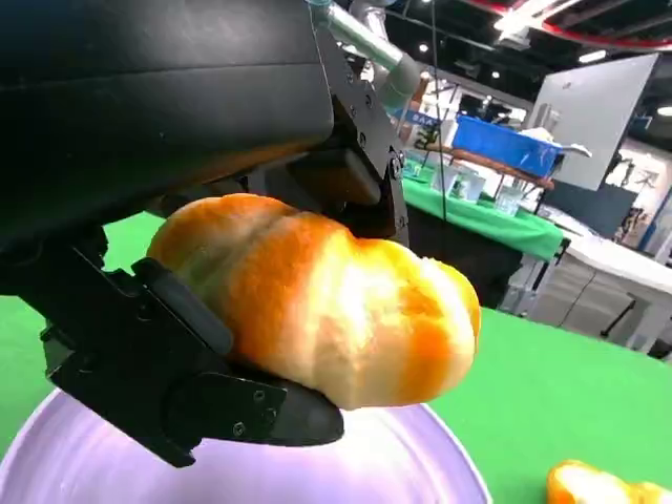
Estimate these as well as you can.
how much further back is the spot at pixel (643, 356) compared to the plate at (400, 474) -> approx. 325 mm
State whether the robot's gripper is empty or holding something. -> Holding something
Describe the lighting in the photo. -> Bright, with overexposed highlights
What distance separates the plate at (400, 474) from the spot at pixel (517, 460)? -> approx. 92 mm
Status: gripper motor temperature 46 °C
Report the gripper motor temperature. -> The gripper motor temperature is 46 °C.
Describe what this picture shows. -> A black robotic gripper holds a golden-brown bread roll over a pale round plate on a green surface, with a cluttered indoor workspace behind.
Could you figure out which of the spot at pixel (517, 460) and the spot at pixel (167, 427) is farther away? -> the spot at pixel (517, 460)
